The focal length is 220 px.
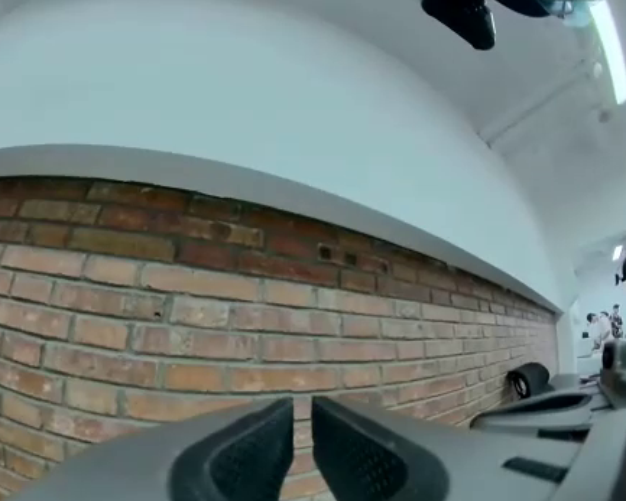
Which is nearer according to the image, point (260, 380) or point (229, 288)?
point (260, 380)

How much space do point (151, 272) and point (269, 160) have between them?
0.292 m

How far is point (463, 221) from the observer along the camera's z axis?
64.8 centimetres

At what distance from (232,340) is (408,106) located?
1103mm

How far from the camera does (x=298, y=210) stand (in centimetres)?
46.0

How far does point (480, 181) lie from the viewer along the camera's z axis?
955 mm

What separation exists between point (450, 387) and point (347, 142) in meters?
0.765

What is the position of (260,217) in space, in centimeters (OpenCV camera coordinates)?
(-11.5, -7.6, 48.5)

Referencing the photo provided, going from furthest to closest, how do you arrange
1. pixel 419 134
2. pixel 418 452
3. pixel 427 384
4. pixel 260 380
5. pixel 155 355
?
pixel 419 134 > pixel 427 384 > pixel 260 380 > pixel 155 355 > pixel 418 452

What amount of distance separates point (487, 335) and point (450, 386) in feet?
1.236

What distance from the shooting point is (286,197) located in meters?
0.422

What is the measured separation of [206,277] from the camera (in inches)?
14.97

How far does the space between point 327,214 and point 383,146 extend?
28.7 centimetres

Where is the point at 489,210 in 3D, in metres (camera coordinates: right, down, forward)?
(0.787, -0.211, 0.856)

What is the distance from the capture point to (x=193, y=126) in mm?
336

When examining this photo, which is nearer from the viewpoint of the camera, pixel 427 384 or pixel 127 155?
pixel 127 155

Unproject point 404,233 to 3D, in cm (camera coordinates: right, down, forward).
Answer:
(22.5, -4.7, 53.1)

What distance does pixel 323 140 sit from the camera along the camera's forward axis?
1.527ft

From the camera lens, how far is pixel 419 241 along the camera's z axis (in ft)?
1.853

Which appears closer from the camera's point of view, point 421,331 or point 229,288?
point 229,288

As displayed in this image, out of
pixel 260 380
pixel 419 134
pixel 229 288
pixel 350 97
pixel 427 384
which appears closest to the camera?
pixel 260 380

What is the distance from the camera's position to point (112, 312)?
11.04 inches

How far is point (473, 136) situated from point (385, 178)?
1.463m
